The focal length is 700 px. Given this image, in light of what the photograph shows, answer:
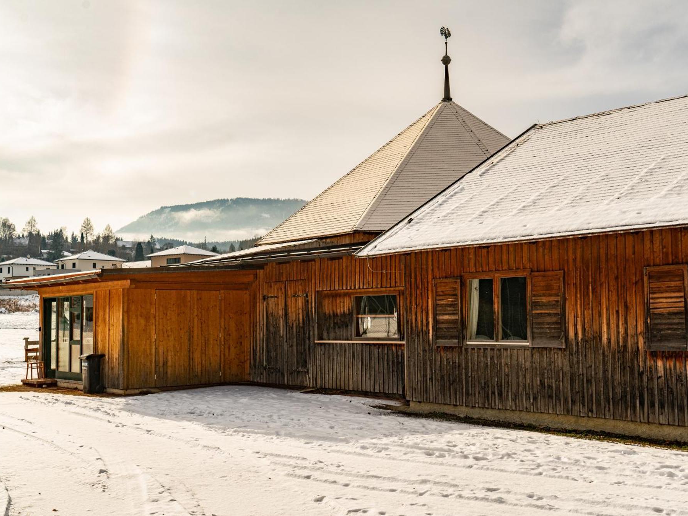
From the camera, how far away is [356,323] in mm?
15861

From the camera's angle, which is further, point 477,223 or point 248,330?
point 248,330

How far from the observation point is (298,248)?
17.6 metres

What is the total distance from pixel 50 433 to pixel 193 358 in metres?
6.39

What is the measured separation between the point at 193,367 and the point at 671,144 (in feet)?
37.7

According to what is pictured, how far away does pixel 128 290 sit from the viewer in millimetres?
16144

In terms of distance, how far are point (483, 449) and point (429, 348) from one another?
371 centimetres

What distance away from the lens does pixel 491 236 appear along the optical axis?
11154 mm

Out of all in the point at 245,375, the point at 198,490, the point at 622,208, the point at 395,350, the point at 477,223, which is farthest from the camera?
the point at 245,375

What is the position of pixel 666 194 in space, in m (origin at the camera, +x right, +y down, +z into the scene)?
(4.58, -0.90, 10.01)

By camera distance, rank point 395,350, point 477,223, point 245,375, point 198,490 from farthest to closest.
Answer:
point 245,375 > point 395,350 > point 477,223 > point 198,490

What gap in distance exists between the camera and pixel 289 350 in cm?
1729

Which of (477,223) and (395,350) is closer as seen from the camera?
(477,223)

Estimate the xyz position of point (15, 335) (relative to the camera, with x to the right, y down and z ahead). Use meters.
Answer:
(-20.50, 4.83, 43.82)

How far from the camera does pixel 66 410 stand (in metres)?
13.7

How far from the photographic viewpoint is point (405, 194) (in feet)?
57.4

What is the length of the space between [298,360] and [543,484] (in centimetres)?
1006

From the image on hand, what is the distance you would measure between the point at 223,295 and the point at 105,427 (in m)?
6.70

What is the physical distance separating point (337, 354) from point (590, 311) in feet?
22.2

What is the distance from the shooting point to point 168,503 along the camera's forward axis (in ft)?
22.1

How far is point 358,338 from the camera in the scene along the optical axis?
1577 cm

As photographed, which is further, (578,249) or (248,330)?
(248,330)

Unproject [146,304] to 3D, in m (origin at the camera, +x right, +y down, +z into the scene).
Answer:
(-4.61, 1.08, 16.40)
